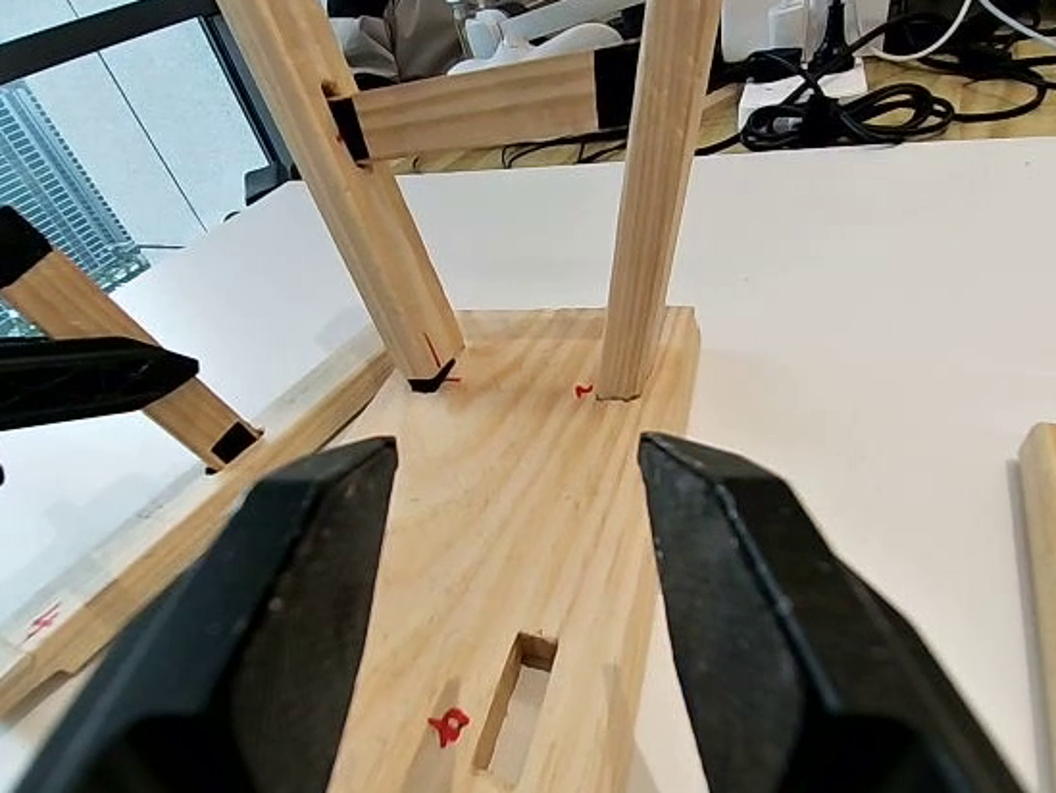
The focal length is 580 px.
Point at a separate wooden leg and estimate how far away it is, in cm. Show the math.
Pixel: (647, 226)
Endpoints: (629, 152), (692, 161)
Span in the image = sqrt((692 - 629)^2 + (161 - 152)^2) = 64 px
Actual span ≈ 2.0 cm
Distance from the camera = focal length * actual span / span in the image = 580 * 2.0 / 64 = 18.1 cm
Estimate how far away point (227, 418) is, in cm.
26.2
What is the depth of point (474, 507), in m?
0.21
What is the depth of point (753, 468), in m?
0.08
